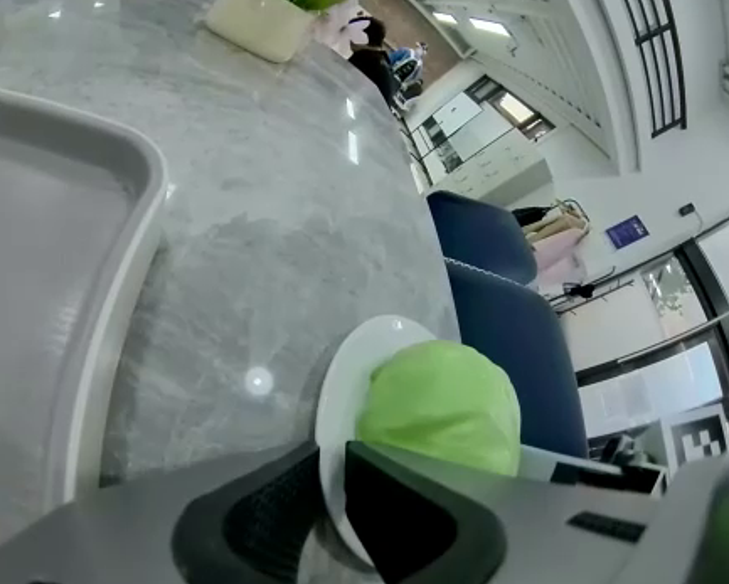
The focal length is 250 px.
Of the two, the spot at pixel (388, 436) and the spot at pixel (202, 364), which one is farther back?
The spot at pixel (388, 436).
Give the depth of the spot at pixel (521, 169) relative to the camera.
118.8 inches.
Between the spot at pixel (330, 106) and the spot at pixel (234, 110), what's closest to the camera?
The spot at pixel (234, 110).
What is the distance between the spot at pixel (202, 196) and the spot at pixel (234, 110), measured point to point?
4.2 inches.
